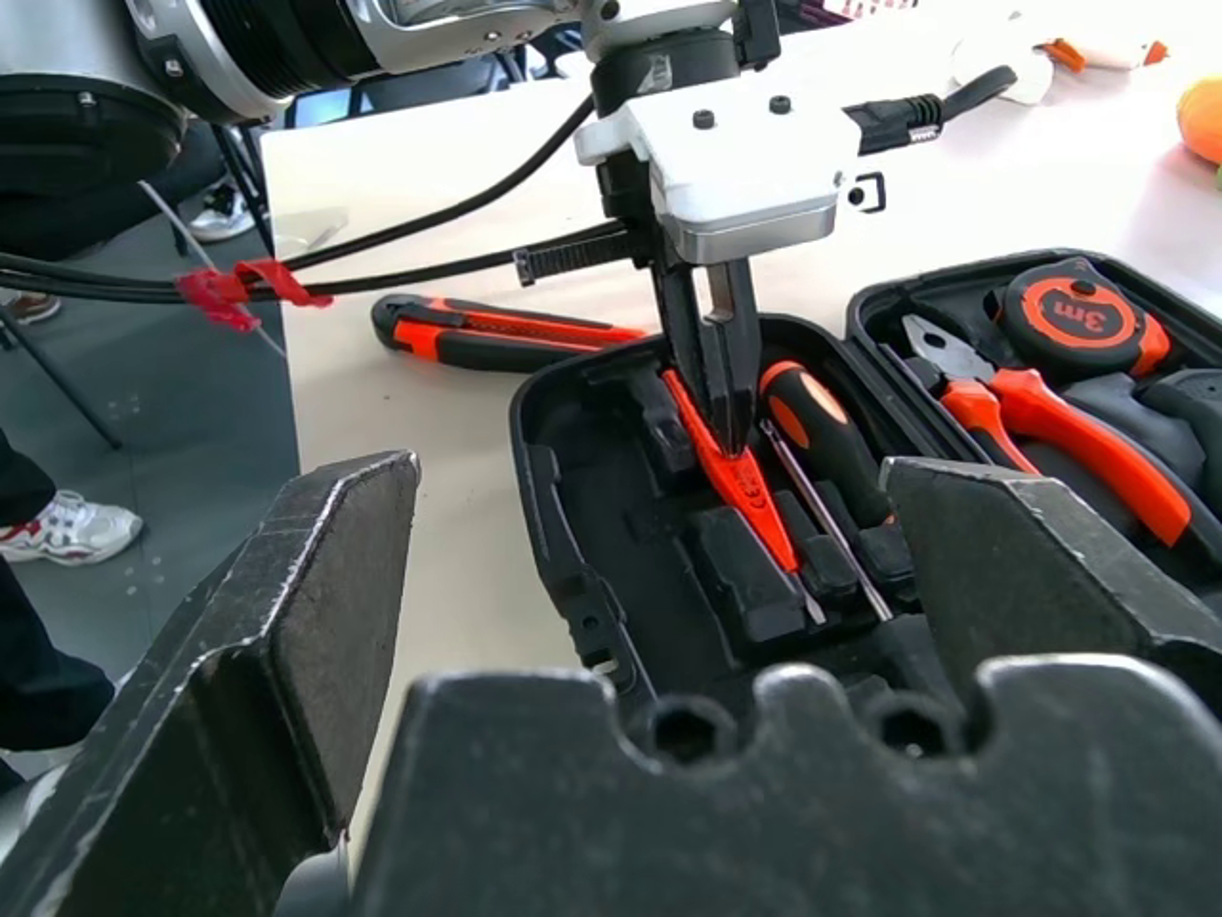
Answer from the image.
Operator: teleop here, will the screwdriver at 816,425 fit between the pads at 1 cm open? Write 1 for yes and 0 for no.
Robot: 0
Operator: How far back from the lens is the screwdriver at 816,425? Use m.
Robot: 0.283 m, roughly.
